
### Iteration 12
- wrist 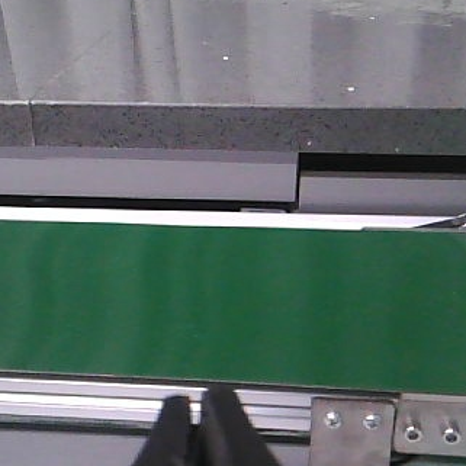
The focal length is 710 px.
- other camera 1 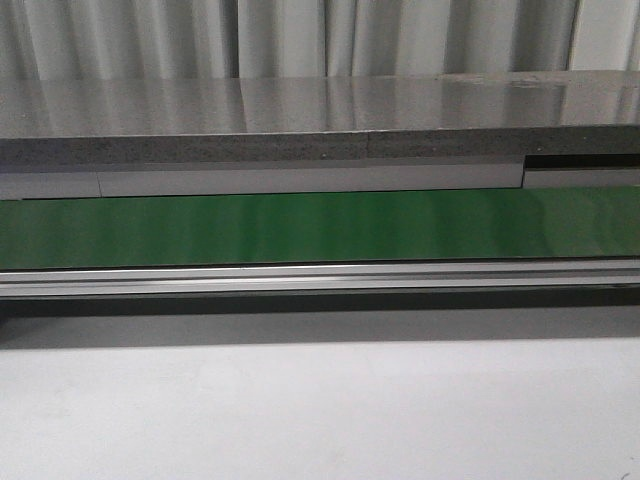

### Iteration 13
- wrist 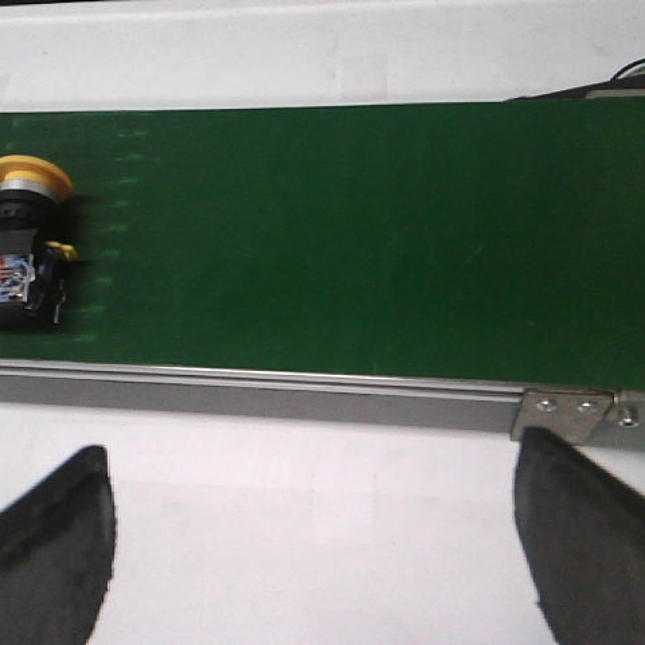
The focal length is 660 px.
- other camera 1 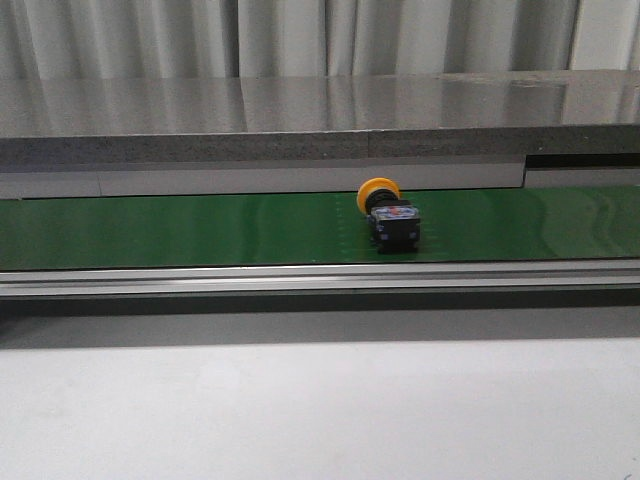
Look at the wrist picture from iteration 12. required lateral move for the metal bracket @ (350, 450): Right.
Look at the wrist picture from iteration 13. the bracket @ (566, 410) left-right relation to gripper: Right.
